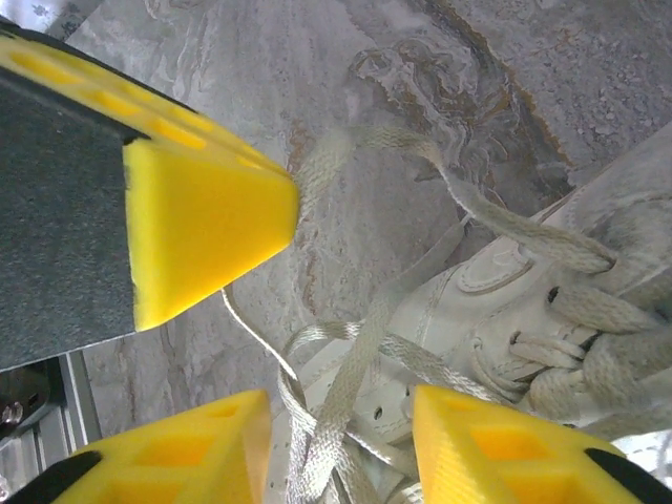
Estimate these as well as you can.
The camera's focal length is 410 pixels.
> Need to know the nearer one: the spot at pixel column 161, row 29 or the spot at pixel column 59, row 316. Answer in a sentence.
Of the spot at pixel column 161, row 29 and the spot at pixel column 59, row 316, nearest the camera position is the spot at pixel column 59, row 316.
> What distance separates the spot at pixel column 19, row 29 from the spot at pixel column 296, row 245, in centimeters? Answer in a sentence.
From the spot at pixel column 19, row 29 to the spot at pixel column 296, row 245 it is 16.3cm.
> So how far away from us is the spot at pixel column 605, row 286 in this picture, in centimeters? Answer in a sentence.
From the look of it, the spot at pixel column 605, row 286 is 7.9cm from the camera.
> how far between the spot at pixel column 161, row 29 and the spot at pixel column 84, row 408
[centimeters] Answer in a sentence.
The spot at pixel column 84, row 408 lies at a distance from the spot at pixel column 161, row 29 of about 31.4cm.
